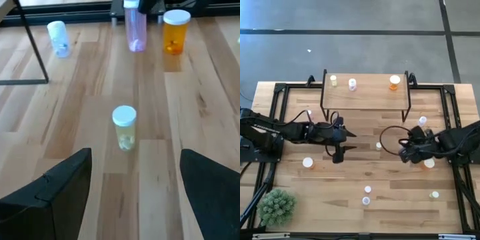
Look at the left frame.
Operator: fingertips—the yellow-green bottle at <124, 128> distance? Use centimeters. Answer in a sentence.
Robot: The gap from the gripper tips to the yellow-green bottle at <124, 128> is around 13.6 centimeters.
